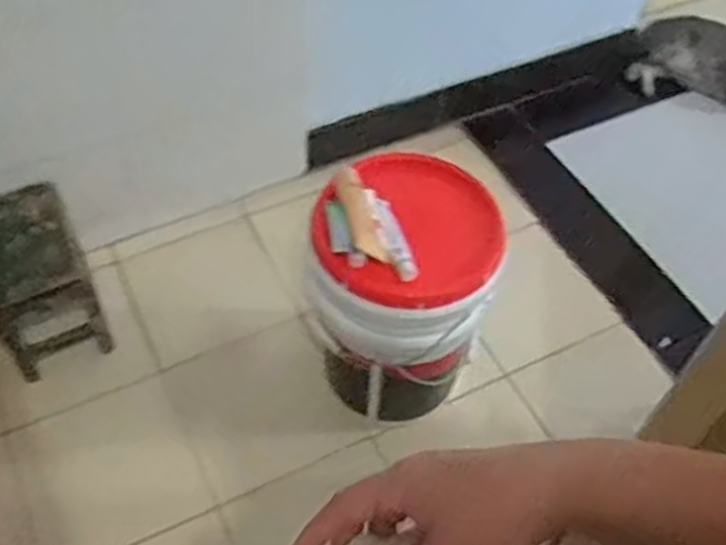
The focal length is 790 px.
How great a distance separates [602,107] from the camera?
2.13 metres

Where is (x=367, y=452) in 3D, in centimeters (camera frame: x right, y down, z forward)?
(0.8, 32.3, 142.9)

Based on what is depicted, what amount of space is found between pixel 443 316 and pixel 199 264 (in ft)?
2.11

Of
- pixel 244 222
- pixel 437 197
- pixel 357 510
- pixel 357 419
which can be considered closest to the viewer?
pixel 357 510

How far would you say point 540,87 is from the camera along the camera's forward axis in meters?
2.15

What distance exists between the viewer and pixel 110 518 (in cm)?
142.9

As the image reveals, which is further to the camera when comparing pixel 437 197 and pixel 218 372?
pixel 218 372

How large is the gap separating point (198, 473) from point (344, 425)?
0.29 meters

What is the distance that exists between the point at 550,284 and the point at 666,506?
3.926 ft

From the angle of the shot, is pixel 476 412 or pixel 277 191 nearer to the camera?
pixel 476 412

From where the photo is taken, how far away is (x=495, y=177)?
1940 millimetres

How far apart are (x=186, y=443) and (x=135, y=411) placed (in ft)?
0.37

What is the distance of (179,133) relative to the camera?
1663mm

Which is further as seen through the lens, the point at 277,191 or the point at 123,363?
the point at 277,191

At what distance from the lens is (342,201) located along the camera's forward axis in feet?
3.82

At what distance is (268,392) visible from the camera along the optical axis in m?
1.51

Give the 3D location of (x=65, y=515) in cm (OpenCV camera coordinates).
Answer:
(-53.2, 43.3, 140.8)

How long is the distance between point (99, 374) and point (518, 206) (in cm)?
103.5

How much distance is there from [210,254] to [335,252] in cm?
54.4

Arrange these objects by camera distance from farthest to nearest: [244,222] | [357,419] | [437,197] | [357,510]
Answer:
[244,222] → [357,419] → [437,197] → [357,510]

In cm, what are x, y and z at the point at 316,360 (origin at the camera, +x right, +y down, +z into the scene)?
(-8.8, 16.8, 151.2)

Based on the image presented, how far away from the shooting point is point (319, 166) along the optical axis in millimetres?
1772

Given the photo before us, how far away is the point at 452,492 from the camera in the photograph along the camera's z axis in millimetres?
400
